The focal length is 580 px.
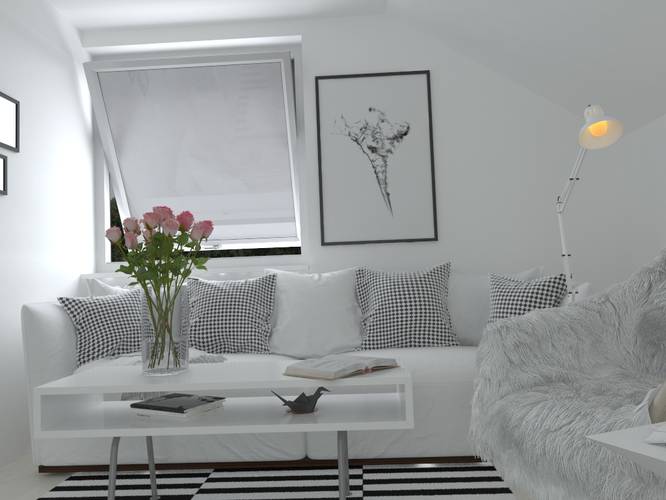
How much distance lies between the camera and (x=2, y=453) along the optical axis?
2.75 meters

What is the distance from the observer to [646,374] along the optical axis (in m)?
1.78

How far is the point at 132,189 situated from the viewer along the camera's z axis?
13.1 feet

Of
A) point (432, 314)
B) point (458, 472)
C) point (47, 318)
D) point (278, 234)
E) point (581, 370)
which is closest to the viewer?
point (581, 370)

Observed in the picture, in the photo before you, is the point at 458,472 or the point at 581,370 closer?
the point at 581,370

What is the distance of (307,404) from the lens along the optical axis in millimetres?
1968

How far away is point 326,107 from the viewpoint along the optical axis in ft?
11.9

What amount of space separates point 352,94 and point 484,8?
96cm

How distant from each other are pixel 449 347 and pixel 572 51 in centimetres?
163

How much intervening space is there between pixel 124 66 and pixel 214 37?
23.2 inches

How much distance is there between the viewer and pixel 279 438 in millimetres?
2484

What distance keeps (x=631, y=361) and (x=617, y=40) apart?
1606 mm

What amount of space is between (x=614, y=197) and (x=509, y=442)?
2458 millimetres

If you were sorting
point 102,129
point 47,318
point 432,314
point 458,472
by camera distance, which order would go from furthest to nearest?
point 102,129, point 432,314, point 47,318, point 458,472

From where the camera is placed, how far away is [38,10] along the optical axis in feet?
10.6

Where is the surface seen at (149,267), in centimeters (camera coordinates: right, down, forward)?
(-66, 6, 208)

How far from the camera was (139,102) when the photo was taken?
373 cm

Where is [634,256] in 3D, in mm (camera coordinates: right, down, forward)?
(1795, 41, 3434)

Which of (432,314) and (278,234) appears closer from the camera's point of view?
(432,314)

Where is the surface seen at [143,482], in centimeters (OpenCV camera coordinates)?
(-80, 98, 242)

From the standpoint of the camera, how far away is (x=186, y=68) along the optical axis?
143 inches

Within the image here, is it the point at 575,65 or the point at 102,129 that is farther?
the point at 102,129

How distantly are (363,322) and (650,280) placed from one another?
1486 mm
